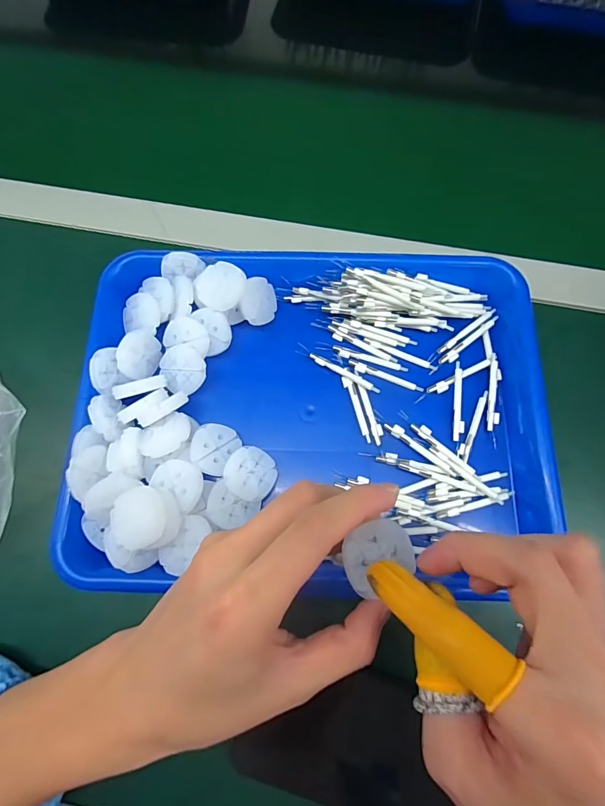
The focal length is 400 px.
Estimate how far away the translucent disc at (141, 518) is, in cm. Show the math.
Edges: (138, 486), (138, 550)
Actual size ≈ 3.9 cm
Apparent size = 550 − 486 = 64 px
Distance from the camera = focal length × actual size / apparent size = 400 × 3.9 / 64 = 24.4 cm
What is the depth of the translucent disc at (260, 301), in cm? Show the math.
Edges: (257, 276), (257, 326)
Actual size ≈ 3.8 cm
Apparent size = 326 − 276 = 50 px
Distance from the camera = focal length × actual size / apparent size = 400 × 3.8 / 50 = 30.4 cm
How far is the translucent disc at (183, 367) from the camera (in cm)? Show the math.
Edges: (187, 344), (187, 396)
Actual size ≈ 3.9 cm
Apparent size = 396 − 344 = 52 px
Distance from the camera = focal length × actual size / apparent size = 400 × 3.9 / 52 = 30.0 cm
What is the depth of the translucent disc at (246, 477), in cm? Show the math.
Edges: (250, 446), (250, 502)
Actual size ≈ 3.9 cm
Apparent size = 502 − 446 = 56 px
Distance from the camera = focal length × actual size / apparent size = 400 × 3.9 / 56 = 27.9 cm
